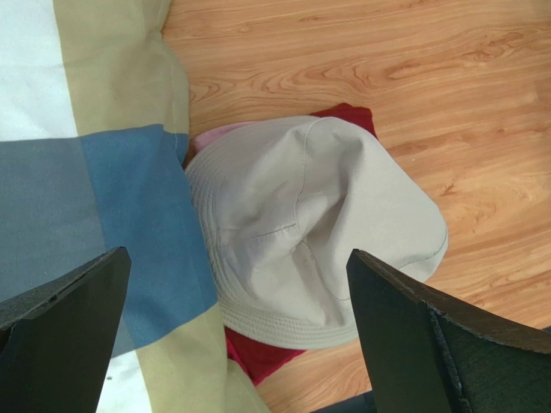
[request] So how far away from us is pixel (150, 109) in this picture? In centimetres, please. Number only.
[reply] 32.2
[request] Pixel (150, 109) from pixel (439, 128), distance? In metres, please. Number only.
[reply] 0.360
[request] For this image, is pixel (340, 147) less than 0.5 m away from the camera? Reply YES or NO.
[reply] YES
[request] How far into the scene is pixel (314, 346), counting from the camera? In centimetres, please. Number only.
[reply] 41.6
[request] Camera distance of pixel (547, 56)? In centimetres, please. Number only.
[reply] 55.3
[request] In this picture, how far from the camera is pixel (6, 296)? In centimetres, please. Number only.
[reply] 23.3
